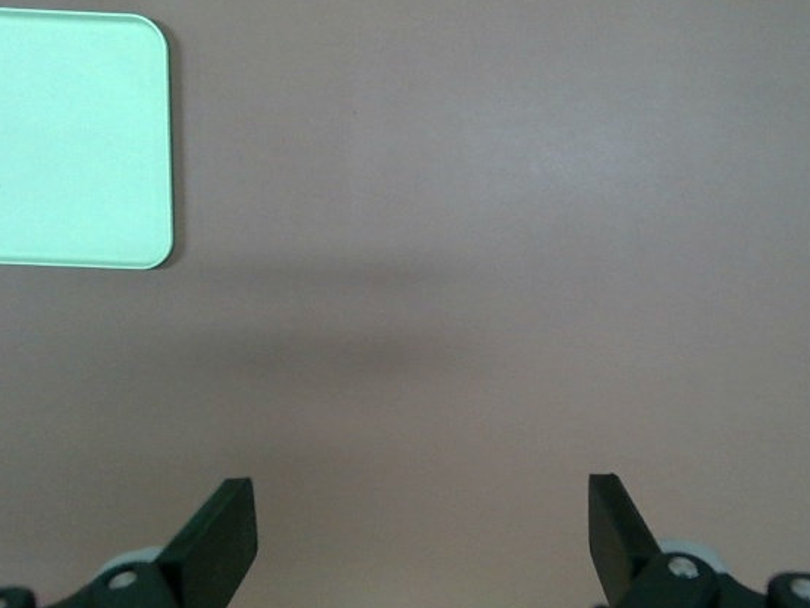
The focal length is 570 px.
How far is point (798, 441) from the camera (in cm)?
65.4
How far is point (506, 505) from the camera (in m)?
0.67
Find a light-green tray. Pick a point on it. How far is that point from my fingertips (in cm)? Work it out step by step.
Where the fingertips would meet: pixel (422, 484), depth: about 16.4 cm
Light-green tray: pixel (79, 168), depth: about 60.9 cm
Ahead = object depth - fingertip depth = 60.9 - 16.4 = 44.5 cm
Right of the fingertips: about -40.0 cm
Down from the fingertips: about -17.8 cm
Total distance = sqrt(ahead^2 + right^2 + down^2) = sqrt(44.5^2 + (-40.0)^2 + (-17.8)^2) = 62.4 cm
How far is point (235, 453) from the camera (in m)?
0.66
